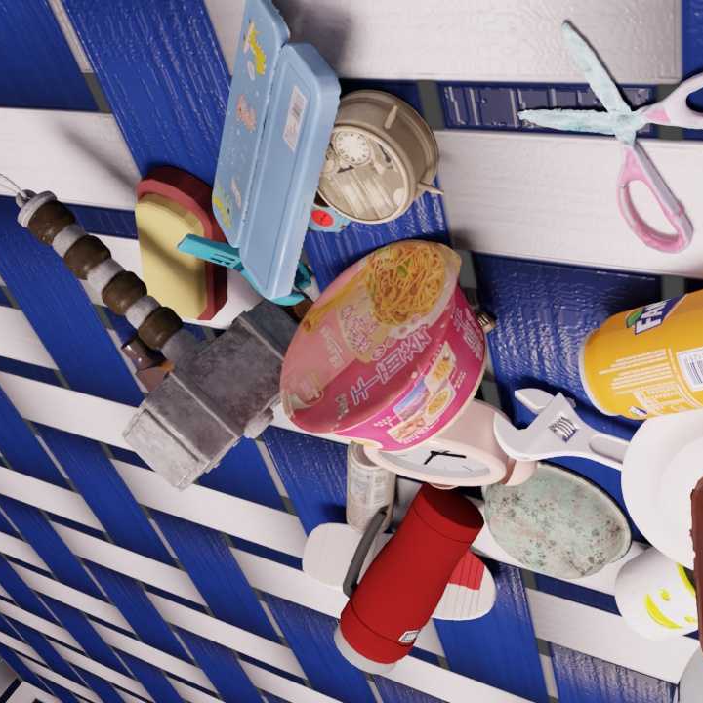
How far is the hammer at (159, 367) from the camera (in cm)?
95.6
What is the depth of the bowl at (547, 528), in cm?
88.1
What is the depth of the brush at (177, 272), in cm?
85.8
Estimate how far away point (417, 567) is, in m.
0.907
